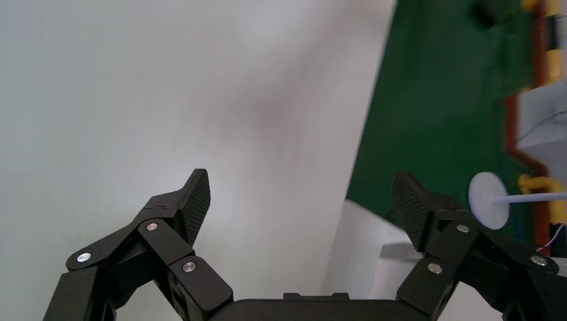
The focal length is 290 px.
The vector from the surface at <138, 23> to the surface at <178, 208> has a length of thirty-eight centimetres.
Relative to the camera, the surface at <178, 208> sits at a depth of twelve centimetres.
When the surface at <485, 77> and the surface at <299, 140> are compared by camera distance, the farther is the surface at <485, 77>.
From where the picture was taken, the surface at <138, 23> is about thirty-nine centimetres away.
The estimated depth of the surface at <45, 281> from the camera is thirty-two centimetres.
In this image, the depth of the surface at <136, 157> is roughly thirty-eight centimetres.
